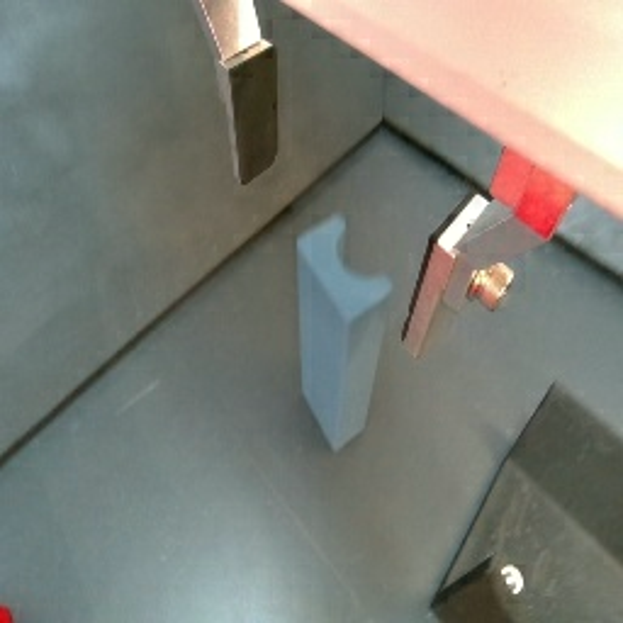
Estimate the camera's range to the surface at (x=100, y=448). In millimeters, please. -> The camera is 226mm from the surface at (x=100, y=448).
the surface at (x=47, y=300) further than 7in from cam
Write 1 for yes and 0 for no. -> 1
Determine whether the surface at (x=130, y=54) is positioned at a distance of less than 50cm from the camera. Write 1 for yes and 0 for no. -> 1
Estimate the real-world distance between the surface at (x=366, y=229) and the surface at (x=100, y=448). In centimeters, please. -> The distance is about 21.9cm.
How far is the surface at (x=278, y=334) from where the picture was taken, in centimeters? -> Maybe 26.2cm.
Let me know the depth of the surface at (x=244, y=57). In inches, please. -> Close to 4.6in.
